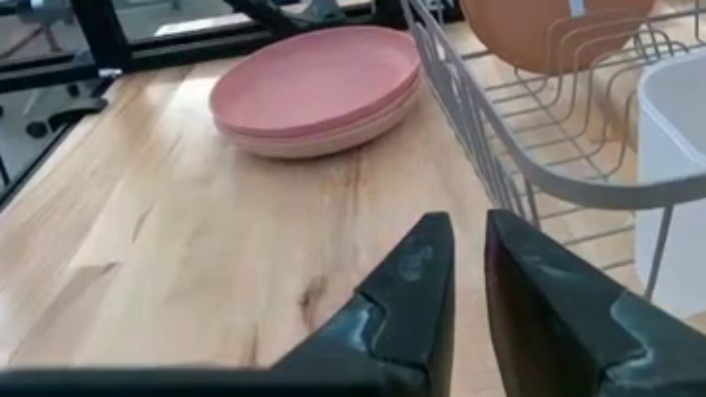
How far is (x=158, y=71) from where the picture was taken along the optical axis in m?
0.788

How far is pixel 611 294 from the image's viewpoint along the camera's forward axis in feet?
0.238

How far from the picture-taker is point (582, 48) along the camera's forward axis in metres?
0.458

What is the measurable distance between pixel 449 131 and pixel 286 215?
160mm

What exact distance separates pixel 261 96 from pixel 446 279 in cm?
52.9

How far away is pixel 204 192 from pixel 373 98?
0.165m

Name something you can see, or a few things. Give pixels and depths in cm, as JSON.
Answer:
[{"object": "pale pink plate", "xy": [315, 93], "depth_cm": 58.5}]

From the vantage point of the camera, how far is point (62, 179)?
0.591 m

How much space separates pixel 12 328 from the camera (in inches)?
16.77

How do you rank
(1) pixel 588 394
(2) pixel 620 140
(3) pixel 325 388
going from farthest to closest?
(2) pixel 620 140 > (1) pixel 588 394 > (3) pixel 325 388

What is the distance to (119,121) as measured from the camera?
26.66 inches

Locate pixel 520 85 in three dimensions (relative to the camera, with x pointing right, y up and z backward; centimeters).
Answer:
(16.0, 10.8, -57.3)

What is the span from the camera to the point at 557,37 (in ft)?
1.492

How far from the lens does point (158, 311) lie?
413 mm

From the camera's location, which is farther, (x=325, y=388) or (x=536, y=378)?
(x=536, y=378)

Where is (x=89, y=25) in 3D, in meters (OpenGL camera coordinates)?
(-0.317, 0.210, -0.759)

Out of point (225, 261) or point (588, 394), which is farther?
point (225, 261)

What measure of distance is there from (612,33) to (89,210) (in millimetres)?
446
